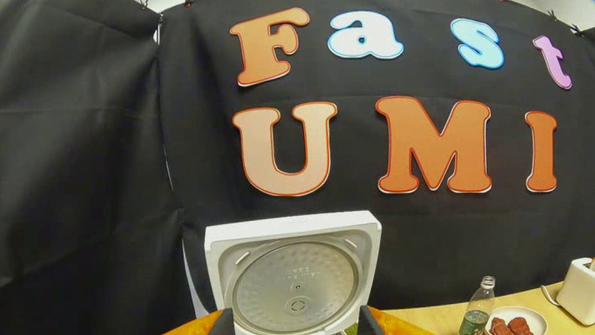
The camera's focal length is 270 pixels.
- How much farther than the spot at pixel (227, 290) is the spot at pixel (142, 275) from the camera?
a. 1.164 m
b. 0.657 m
c. 0.370 m
d. 0.209 m
- c.
- Less than 1.3 m from the camera: is that where the spot at pixel (426, 116) is?
a. Yes
b. No
- a.
- Estimate the camera's range to the spot at pixel (318, 331).
a. 0.096 m
b. 0.354 m
c. 0.682 m
d. 0.184 m
- b.
- What depth does the camera see the spot at pixel (508, 216) at?
a. 0.309 m
b. 0.614 m
c. 0.155 m
d. 1.220 m
- b.
- I need to know: is the spot at pixel (137, 214) over 0.3 m from the camera?
a. No
b. Yes
- b.
